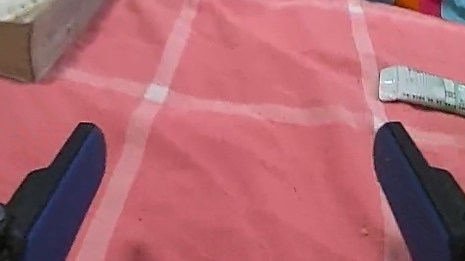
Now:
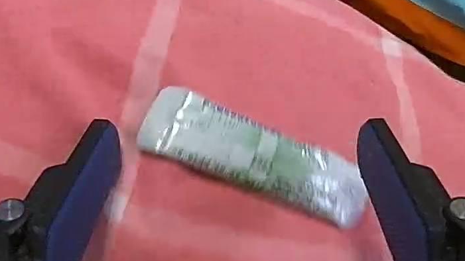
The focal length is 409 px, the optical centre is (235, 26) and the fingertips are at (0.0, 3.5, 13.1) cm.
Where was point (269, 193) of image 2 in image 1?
[459, 109]
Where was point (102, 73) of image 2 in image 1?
[343, 68]
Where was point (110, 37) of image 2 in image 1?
[337, 49]
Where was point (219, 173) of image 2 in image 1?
[430, 103]
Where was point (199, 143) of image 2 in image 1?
[415, 88]
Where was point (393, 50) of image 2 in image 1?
out of view
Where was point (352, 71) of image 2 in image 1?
out of view
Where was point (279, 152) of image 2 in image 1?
[456, 88]
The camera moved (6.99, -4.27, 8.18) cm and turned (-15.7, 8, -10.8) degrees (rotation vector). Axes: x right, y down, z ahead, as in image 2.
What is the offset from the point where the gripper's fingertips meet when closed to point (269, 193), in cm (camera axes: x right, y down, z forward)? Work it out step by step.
Match in image 1: (459, 109)
Lens distortion: too large to triangulate
Depth ≈ 11.7 cm
Right of the camera ≈ 1.0 cm
Down from the camera ≈ 5.1 cm
From the fingertips = (right, down, depth) - fingertips = (1.0, 5.1, 11.7) - (0.0, 3.5, 13.1) = (1.0, 1.6, -1.4) cm
Between the fingers? maybe
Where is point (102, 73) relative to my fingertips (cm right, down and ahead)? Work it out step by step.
Match in image 1: (343, 68)
Lens distortion: small
With the camera's turn undone = (343, 68) rotated by (15.7, -8, 10.8) degrees = (285, -30)
Disparity in x = 285 - 102 = 183 px
Pixels from centre = 285 - 235 = 50 px
Depth = (focal length · move right - pixels from centre · move ahead) / disparity = (409 · 6.99 - 50 · 8.18) / 183 = (2858.91 - 409) / 183 = 2449.91 / 183 = 13.4 cm
Right of the camera ≈ -4.5 cm
Down from the camera ≈ 1.6 cm
From the fingertips = (right, down, depth) - fingertips = (-4.5, 1.6, 13.4) - (0.0, 3.5, 13.1) = (-4.5, -1.9, 0.3) cm
Between the fingers? maybe
